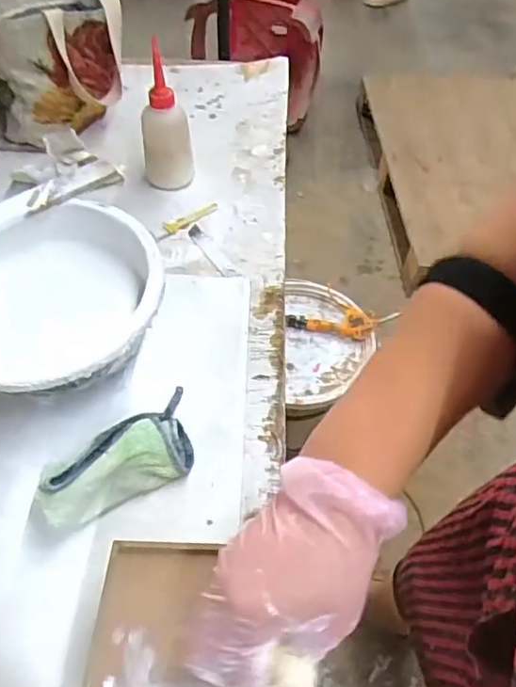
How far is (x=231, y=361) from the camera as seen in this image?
574 millimetres

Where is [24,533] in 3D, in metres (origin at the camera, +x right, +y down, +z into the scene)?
(-0.190, 0.156, 0.464)

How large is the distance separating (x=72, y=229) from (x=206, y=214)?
0.193 metres

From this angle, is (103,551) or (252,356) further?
(252,356)

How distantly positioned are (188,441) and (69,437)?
110 mm

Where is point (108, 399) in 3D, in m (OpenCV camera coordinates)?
(-0.140, 0.054, 0.534)

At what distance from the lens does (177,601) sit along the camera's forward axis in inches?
13.42

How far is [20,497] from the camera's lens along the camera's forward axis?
486mm

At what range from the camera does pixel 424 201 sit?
1629 millimetres

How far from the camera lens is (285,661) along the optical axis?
26.2 cm

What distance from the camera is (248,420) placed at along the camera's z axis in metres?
0.539

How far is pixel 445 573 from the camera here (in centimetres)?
57.0

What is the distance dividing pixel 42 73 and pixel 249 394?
502mm

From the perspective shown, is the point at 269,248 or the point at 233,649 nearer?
the point at 233,649

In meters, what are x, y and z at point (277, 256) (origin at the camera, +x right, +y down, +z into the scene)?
(0.023, -0.100, 0.657)

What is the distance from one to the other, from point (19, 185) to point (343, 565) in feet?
2.120

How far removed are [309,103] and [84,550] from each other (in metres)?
1.863

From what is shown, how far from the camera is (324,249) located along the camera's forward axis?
165.2 cm

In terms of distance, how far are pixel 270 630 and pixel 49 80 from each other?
2.379 feet

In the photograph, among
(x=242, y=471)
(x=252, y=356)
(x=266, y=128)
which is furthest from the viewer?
(x=266, y=128)

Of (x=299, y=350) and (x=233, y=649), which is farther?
(x=299, y=350)

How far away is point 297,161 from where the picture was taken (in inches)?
71.25

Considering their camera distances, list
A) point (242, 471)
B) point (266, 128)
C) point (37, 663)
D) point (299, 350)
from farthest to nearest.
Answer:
point (299, 350) → point (266, 128) → point (242, 471) → point (37, 663)
